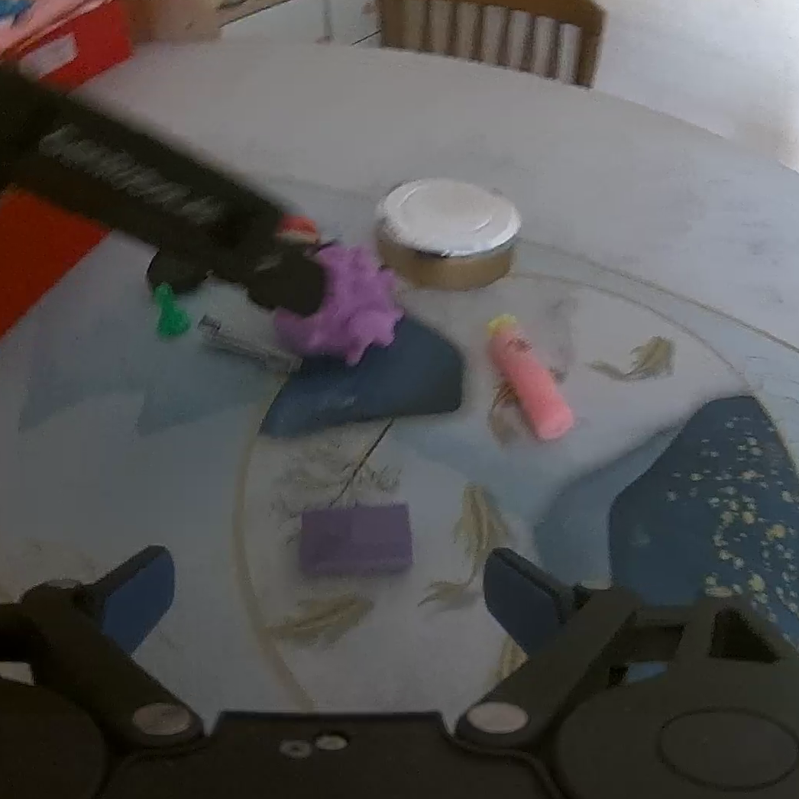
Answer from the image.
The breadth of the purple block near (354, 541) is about 24 millimeters.
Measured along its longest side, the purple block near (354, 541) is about 38 millimeters.
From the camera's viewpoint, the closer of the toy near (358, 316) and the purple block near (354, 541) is the purple block.
